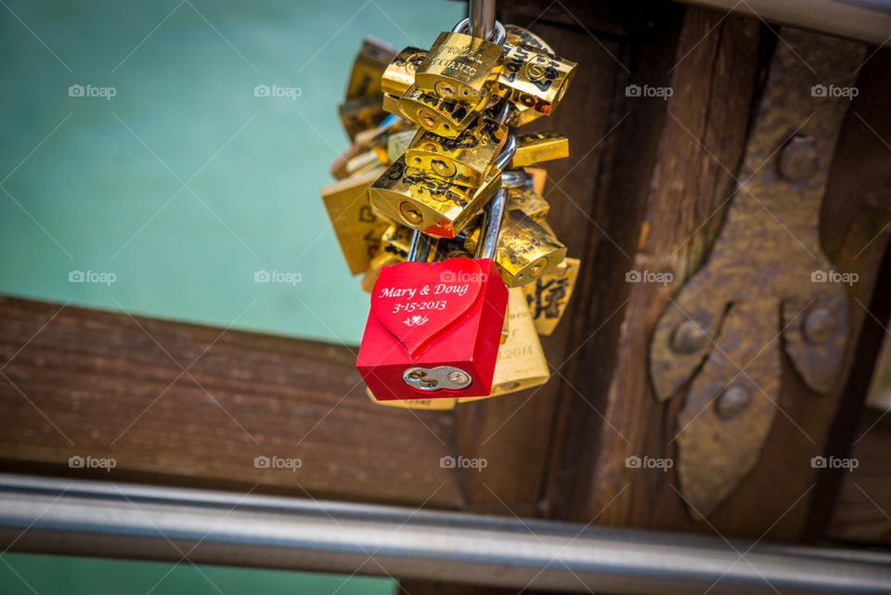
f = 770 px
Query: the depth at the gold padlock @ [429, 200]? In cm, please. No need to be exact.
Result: 22
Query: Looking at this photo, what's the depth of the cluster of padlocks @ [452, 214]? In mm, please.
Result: 222
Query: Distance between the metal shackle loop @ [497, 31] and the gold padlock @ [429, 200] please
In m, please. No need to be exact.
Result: 0.06
